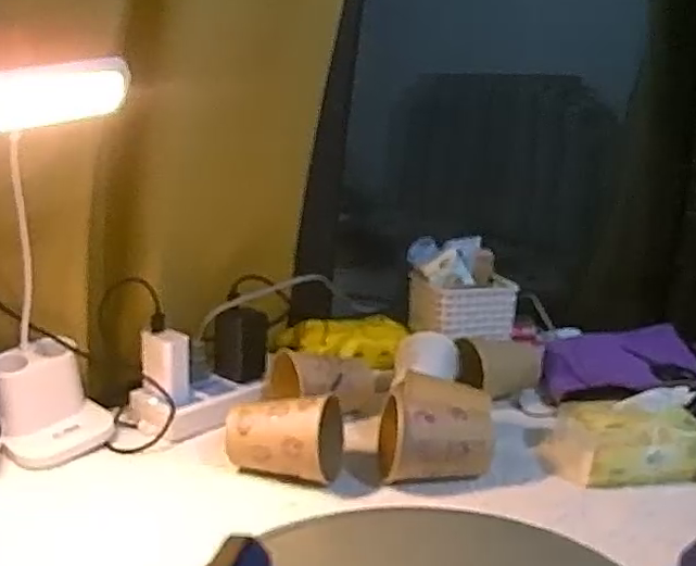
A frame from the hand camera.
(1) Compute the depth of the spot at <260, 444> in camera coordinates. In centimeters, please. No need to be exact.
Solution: 51 cm.
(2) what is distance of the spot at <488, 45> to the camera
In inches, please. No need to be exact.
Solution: 39 in.
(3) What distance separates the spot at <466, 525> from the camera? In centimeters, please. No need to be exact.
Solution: 46 cm.
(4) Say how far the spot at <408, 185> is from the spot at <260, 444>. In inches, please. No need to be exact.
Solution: 22 in.
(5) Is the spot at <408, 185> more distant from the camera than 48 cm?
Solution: Yes.
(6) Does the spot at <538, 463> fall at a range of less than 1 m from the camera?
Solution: Yes.
